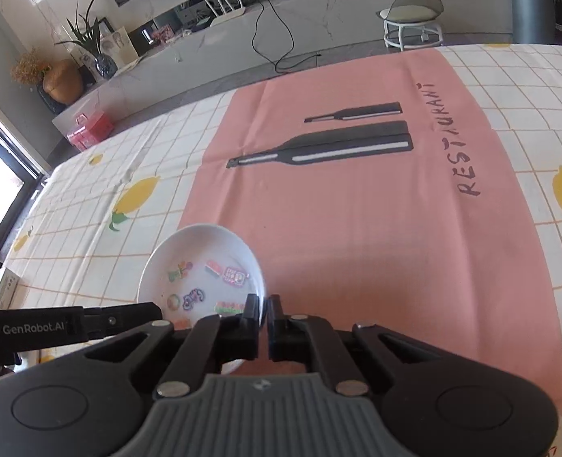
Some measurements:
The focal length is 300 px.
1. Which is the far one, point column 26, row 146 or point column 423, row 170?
Point column 26, row 146
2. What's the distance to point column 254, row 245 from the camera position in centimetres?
About 22.9 cm
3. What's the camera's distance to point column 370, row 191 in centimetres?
About 22.1 cm
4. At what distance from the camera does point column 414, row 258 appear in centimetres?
About 17.9 cm
